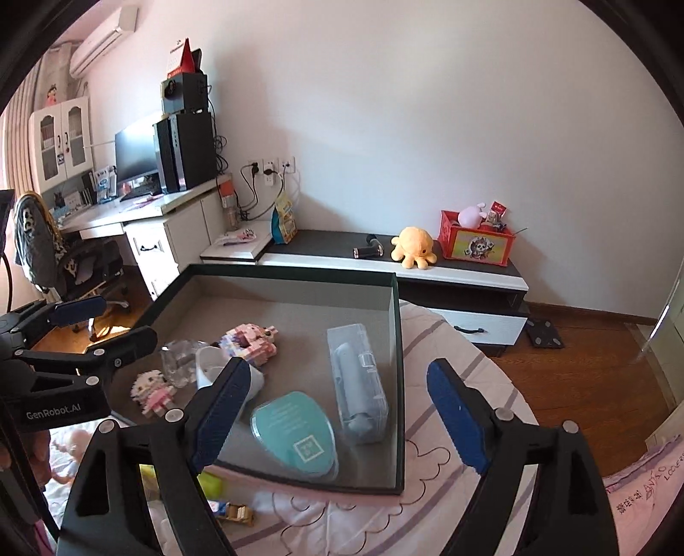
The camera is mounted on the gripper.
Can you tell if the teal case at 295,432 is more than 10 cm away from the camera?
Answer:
Yes
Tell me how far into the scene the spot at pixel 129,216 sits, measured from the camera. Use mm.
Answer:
Approximately 852 mm
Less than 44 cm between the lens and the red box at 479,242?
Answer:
No
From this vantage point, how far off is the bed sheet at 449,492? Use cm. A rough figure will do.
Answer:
Approximately 15 cm
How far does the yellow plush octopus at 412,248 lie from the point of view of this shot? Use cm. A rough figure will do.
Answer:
Approximately 102 cm
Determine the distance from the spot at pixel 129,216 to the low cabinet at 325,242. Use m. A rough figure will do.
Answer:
Approximately 0.94 m
